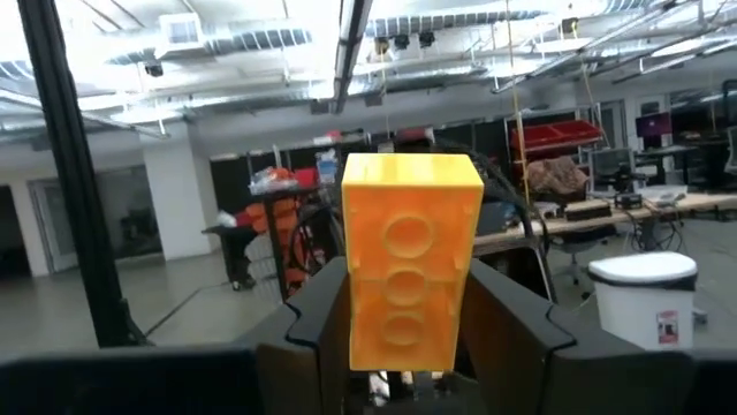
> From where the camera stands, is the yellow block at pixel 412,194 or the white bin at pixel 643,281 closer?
The nearer one is the yellow block.
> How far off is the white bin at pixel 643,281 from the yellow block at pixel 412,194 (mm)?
About 2103 millimetres apart.
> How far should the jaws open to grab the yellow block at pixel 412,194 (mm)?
Roughly 30 millimetres.
